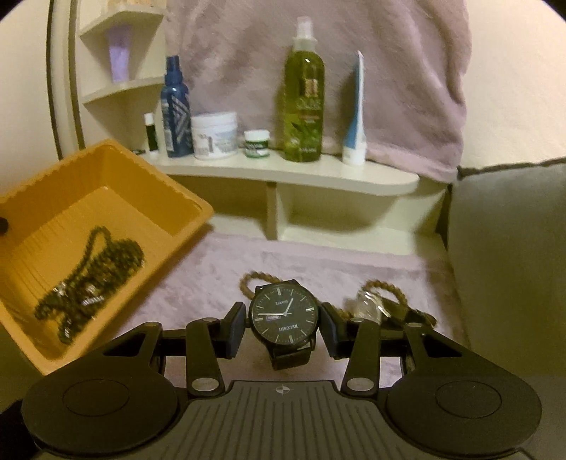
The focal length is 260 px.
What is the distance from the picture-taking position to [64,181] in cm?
26.6

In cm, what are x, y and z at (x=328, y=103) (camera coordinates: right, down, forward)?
(6.3, -18.2, 30.4)

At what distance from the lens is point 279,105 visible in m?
0.326

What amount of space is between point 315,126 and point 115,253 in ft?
0.955

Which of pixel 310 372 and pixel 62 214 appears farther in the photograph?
pixel 62 214

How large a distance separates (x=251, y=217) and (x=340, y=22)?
1.042 feet

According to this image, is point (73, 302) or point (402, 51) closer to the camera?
point (73, 302)

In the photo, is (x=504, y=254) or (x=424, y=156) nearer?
(x=504, y=254)

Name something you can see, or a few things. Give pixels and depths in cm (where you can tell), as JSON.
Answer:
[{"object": "silver watch", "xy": [367, 304], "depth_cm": 21.7}, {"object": "cream shelf", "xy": [283, 173], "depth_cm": 29.2}, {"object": "brown bead string", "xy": [248, 279]}, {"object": "grey cushion", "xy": [512, 265]}, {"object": "black watch", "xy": [283, 313], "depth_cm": 12.8}]

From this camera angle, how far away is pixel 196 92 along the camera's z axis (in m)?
0.338

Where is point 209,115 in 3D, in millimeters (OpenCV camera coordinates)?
(-99, -180, 330)

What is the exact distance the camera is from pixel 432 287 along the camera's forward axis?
0.881 ft

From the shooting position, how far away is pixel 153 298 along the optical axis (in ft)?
0.850

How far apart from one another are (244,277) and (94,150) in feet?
0.958

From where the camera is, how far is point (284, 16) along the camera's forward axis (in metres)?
0.249

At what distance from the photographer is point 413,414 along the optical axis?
42 millimetres

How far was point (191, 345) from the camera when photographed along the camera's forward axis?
7.5cm

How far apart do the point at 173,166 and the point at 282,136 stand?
0.158 m
